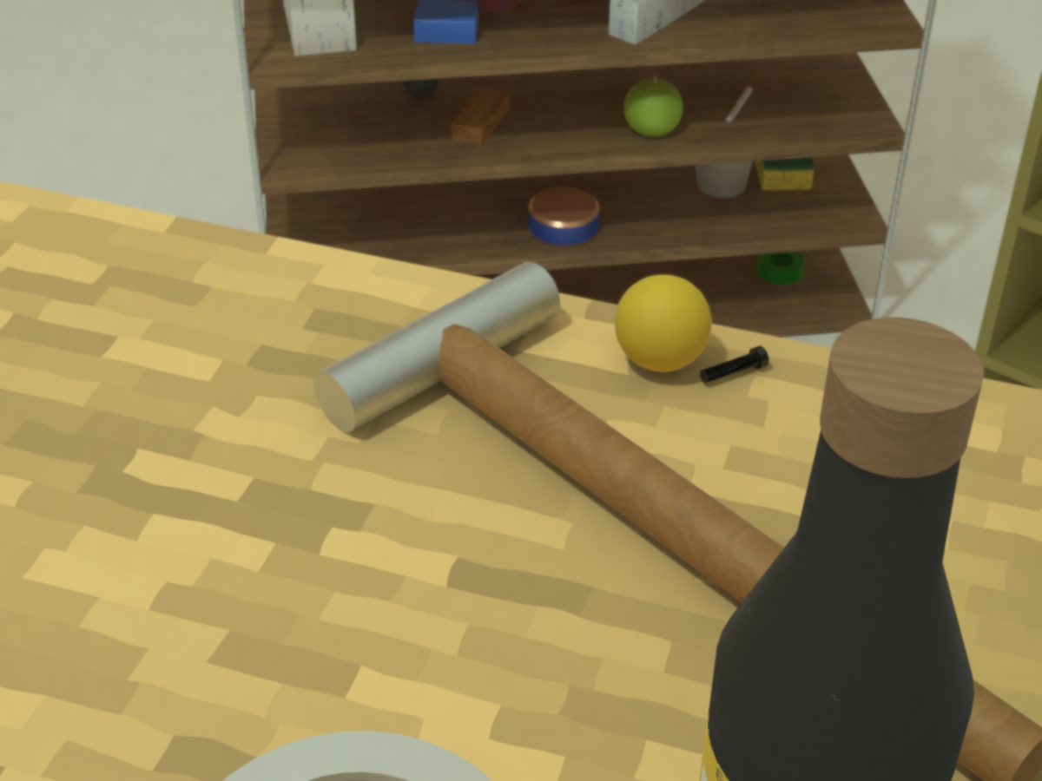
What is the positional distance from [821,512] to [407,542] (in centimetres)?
28.8

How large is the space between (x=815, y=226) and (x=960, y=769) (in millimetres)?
1535

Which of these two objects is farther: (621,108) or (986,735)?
(621,108)

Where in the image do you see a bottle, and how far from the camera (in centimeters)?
(860,583), 34.7 centimeters

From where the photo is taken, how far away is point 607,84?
2.01 m

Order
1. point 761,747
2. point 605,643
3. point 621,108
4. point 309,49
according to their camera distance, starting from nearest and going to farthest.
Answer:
1. point 761,747
2. point 605,643
3. point 309,49
4. point 621,108

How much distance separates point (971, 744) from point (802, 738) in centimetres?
17.6

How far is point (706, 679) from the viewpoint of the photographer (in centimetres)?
56.3

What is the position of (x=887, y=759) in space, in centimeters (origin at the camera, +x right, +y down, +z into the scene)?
(8.1, 8.1, 36.4)

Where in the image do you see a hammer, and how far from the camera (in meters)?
[599,460], 0.614 meters

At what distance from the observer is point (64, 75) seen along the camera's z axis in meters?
2.58

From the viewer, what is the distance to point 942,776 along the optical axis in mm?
379

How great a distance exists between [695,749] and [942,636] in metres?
0.19

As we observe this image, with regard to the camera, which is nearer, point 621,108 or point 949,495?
point 949,495

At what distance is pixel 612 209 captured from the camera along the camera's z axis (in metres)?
2.04

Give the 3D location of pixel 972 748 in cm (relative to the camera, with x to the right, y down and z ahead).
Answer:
(14.2, 11.2, 51.9)

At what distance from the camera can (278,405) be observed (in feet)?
2.20

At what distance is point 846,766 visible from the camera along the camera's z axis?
365 millimetres

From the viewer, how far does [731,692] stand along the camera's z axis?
1.243 feet
